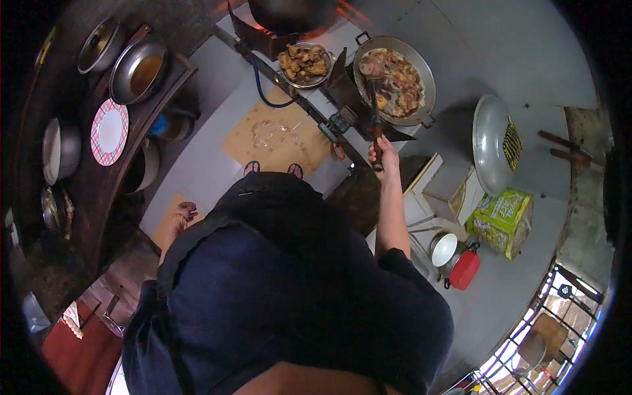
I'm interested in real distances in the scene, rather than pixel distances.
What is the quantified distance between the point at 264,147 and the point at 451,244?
1218 mm

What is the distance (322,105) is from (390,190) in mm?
760

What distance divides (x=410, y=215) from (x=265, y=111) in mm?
1038

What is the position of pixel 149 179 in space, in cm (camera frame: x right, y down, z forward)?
(-109.3, -12.5, 102.7)

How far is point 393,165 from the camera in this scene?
44.6 centimetres

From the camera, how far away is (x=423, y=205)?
768 millimetres

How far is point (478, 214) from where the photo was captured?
0.705 m

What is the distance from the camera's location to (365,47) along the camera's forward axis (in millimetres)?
684

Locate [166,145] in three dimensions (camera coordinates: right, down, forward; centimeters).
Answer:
(-92.8, -33.1, 101.1)

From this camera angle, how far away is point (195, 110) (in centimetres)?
107.4

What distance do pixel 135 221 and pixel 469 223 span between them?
90.53 inches

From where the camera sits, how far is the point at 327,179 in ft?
4.454

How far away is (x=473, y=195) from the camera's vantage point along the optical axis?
59.6 centimetres

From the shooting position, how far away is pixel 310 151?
4.301 feet

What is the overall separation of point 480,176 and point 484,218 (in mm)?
223

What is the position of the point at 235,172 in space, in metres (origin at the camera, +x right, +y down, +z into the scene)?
(-0.499, -0.162, 1.258)

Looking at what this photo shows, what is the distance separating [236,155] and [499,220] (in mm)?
1514

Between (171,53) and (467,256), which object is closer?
(171,53)

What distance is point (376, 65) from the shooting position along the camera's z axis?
694 mm
